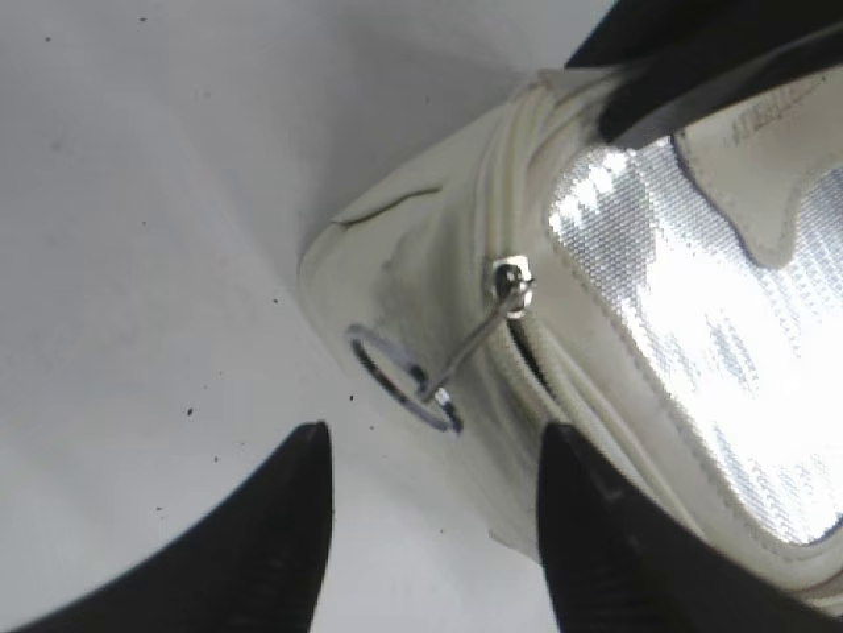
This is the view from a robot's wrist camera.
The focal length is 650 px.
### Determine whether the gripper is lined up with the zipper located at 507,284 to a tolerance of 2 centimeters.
No

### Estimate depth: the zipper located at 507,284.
12.1 centimeters

